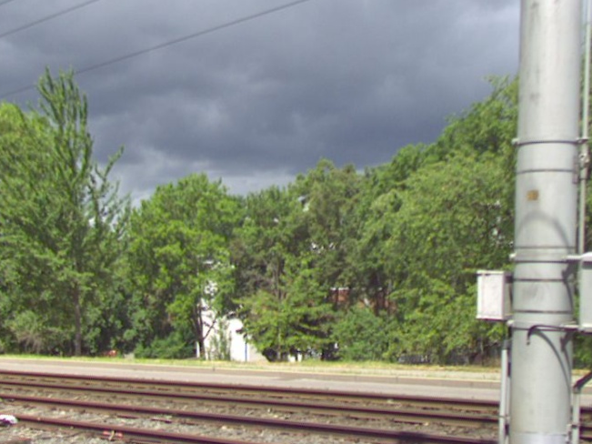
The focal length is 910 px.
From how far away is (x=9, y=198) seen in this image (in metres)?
37.6

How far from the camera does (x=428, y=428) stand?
1092 cm

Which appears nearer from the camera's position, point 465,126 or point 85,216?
point 85,216

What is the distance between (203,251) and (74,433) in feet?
203

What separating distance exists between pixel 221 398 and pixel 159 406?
1.59m

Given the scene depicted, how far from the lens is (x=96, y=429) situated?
1005 cm

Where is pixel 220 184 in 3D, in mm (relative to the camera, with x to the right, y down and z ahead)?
(-6545, -3057, 77288)

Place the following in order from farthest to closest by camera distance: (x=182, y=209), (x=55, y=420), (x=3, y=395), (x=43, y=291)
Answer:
(x=182, y=209) → (x=43, y=291) → (x=3, y=395) → (x=55, y=420)

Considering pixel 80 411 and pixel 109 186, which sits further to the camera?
pixel 109 186

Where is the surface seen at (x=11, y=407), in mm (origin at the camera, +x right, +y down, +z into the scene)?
(-4365, 2744, 13373)

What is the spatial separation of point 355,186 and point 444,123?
33.3ft

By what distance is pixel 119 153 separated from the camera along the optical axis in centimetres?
3720

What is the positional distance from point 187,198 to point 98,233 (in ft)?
129

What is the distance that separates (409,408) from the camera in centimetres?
1277

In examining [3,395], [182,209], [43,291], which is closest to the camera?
[3,395]

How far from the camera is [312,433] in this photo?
10.0 metres

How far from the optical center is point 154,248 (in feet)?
249

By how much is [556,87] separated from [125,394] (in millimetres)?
10248

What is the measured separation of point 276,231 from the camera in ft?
200

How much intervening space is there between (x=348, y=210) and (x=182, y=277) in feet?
55.3

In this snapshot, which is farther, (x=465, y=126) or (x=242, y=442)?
(x=465, y=126)

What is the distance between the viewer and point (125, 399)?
14.3 meters

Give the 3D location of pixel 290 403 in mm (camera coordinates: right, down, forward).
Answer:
(-104, 2685, 13691)
